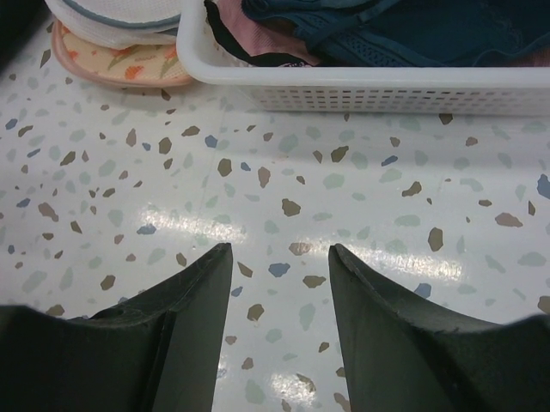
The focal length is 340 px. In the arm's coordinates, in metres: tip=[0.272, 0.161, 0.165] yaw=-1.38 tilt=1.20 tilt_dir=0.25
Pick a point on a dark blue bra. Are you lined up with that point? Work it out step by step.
Dark blue bra: pixel (388, 33)
Going straight down, the gripper lands at: (308, 287)
Gap right in the image ≈ 0.074 m
Gap up in the image ≈ 0.176 m
Image right, in the arm's axes = (cos(yaw), sin(yaw)) = (cos(-1.38), sin(-1.38)) = (0.190, -0.982)
Image up, in the arm's axes = (-sin(yaw), cos(yaw)) = (0.982, 0.190)
Move = gap right × image right + gap up × image up = 0.074 × (0.190, -0.982) + 0.176 × (0.982, 0.190) = (0.187, -0.039) m
Target = tip + move = (0.272, 0.161) + (0.187, -0.039) = (0.459, 0.122) m
Length of the move = √(0.187² + (-0.039)²) = 0.191 m
Lined up (within 0.02 m)? 0.191 ≥ 0.02, so no
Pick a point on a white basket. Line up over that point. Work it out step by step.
White basket: pixel (407, 86)
Going straight down, the gripper lands at: (308, 287)
Gap right in the image ≈ 0.077 m
Gap up in the image ≈ 0.112 m
Image right, in the arm's axes = (cos(yaw), sin(yaw)) = (cos(-1.38), sin(-1.38)) = (0.190, -0.982)
Image up, in the arm's axes = (-sin(yaw), cos(yaw)) = (0.982, 0.190)
Move = gap right × image right + gap up × image up = 0.077 × (0.190, -0.982) + 0.112 × (0.982, 0.190) = (0.125, -0.054) m
Target = tip + move = (0.272, 0.161) + (0.125, -0.054) = (0.397, 0.107) m
Length of the move = √(0.125² + (-0.054)²) = 0.136 m
Already lined up (within 0.02 m)? 0.136 ≥ 0.02, so no
